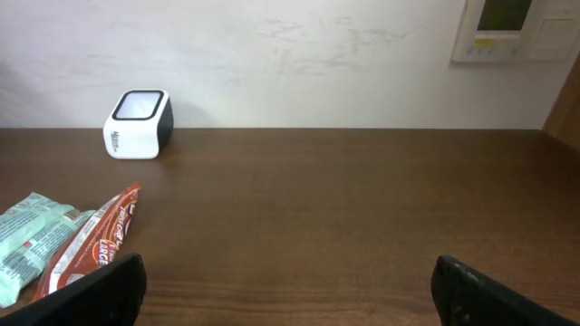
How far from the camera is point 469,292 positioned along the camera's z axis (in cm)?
7.6

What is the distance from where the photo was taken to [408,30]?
54.1 cm

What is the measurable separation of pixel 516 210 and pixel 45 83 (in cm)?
84.6

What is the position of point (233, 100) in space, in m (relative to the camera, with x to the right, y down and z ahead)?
(-0.111, -0.125, 0.605)

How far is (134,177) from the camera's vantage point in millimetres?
456

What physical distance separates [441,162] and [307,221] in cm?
28.8

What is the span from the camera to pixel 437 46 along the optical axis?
0.55 meters

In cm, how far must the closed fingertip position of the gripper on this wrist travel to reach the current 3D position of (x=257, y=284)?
21.2

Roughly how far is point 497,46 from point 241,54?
484 mm

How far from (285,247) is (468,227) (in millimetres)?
227

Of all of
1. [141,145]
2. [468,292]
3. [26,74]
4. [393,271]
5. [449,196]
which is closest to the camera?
[468,292]

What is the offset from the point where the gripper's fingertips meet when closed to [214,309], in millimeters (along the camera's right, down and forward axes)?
(-66, 98, 168)

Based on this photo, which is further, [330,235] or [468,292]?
[330,235]

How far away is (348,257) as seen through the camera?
31.7 centimetres

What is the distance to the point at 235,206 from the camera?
395 mm

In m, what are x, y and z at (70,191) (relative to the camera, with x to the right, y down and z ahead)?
(-0.316, 0.043, 0.424)

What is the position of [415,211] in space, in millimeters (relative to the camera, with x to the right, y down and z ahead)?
(170, 66, 388)

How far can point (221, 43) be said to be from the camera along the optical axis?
552 millimetres

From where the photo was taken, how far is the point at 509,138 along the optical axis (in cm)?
59.9

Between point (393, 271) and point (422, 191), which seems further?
point (422, 191)

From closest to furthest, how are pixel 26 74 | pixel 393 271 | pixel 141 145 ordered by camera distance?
pixel 393 271 < pixel 141 145 < pixel 26 74

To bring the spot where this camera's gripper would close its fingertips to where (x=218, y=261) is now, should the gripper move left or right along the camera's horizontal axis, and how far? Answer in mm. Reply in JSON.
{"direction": "left", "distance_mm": 73}

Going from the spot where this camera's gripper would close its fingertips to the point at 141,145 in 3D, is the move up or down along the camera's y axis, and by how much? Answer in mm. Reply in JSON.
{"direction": "up", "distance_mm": 63}

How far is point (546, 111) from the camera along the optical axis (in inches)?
24.38

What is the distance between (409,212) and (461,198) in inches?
3.63

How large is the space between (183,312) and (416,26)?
1.894ft
